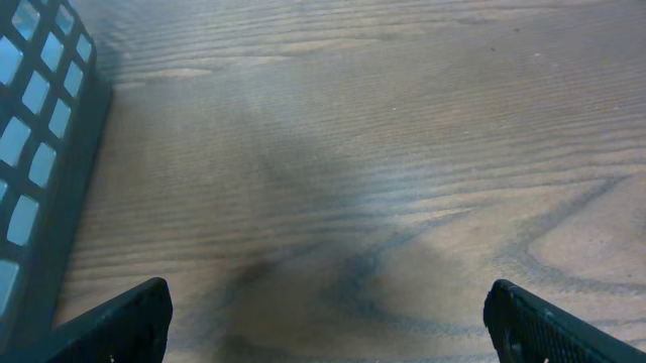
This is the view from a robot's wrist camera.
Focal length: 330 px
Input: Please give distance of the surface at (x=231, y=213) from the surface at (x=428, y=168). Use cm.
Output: ~14.4 cm
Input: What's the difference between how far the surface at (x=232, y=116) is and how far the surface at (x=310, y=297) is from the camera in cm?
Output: ~7.0 cm
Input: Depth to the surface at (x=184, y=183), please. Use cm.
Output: ~24.0 cm
